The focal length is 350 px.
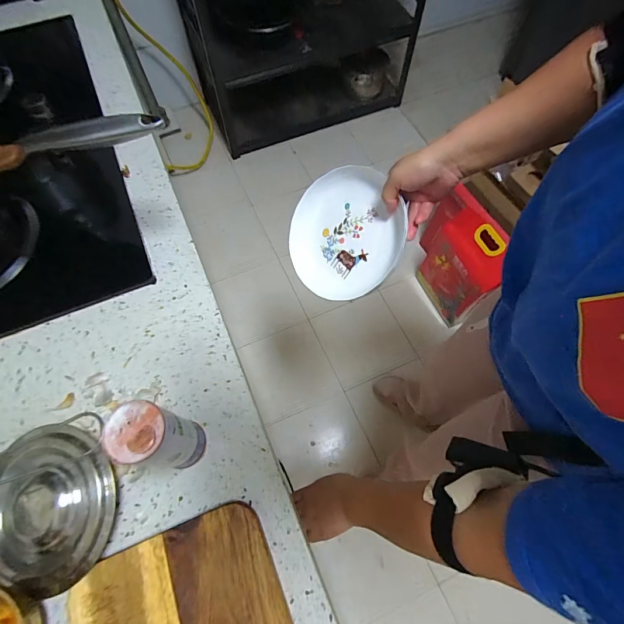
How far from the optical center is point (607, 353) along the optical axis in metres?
0.22

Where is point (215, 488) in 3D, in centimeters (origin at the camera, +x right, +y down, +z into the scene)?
(-11.2, 20.5, 40.3)

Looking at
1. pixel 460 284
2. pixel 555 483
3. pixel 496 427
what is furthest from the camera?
pixel 460 284

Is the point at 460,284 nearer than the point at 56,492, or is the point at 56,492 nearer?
the point at 56,492

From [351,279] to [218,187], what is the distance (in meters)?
1.31

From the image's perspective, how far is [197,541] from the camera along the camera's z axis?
367 mm

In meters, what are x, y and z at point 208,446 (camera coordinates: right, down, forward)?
(-0.126, 0.163, 0.423)

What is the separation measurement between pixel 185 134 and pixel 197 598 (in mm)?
2000

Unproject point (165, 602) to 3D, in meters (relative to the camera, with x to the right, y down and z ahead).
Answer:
(-0.146, 0.288, 0.342)

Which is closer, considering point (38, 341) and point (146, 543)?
point (146, 543)

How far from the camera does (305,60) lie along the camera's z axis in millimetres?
1481

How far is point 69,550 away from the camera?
1.175 feet

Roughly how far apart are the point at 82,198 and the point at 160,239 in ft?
1.78

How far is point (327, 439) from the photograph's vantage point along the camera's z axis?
1170 mm

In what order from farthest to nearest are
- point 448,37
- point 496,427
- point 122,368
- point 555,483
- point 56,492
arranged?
point 448,37 > point 496,427 > point 122,368 > point 56,492 > point 555,483

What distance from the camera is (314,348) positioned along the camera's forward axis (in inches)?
48.92

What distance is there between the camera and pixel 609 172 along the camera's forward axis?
23.2 centimetres

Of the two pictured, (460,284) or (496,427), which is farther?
(460,284)

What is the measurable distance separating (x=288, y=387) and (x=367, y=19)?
1.54 m

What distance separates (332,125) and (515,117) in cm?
162.2

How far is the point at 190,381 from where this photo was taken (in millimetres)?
457

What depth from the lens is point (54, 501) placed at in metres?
0.38

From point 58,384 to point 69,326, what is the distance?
82mm
